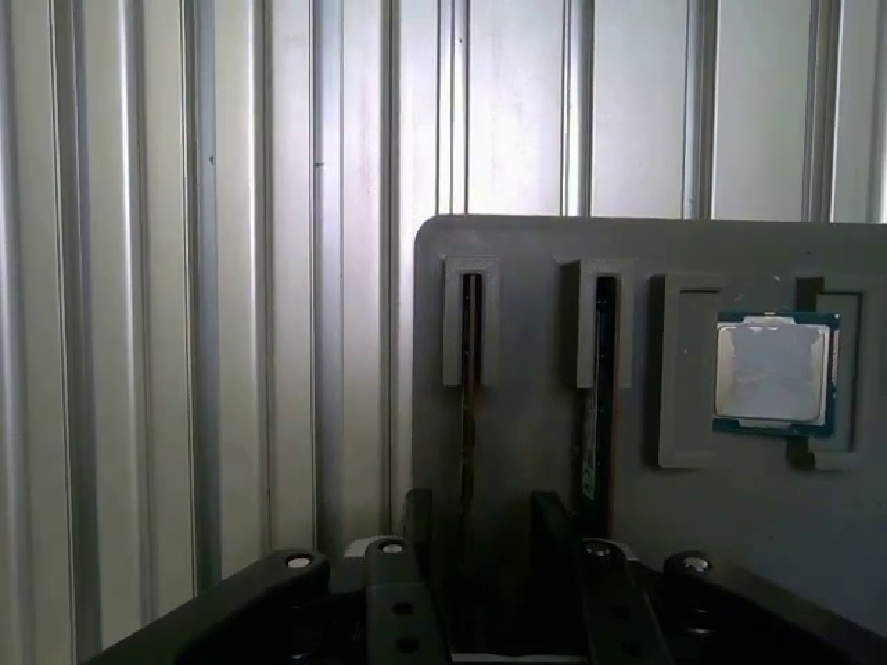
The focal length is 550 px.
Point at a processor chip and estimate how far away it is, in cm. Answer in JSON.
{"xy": [778, 356], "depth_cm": 16.1}
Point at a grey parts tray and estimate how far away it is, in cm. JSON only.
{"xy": [793, 506], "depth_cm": 17.3}
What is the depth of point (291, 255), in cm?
17.3
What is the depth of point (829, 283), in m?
0.159
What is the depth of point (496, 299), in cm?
15.3
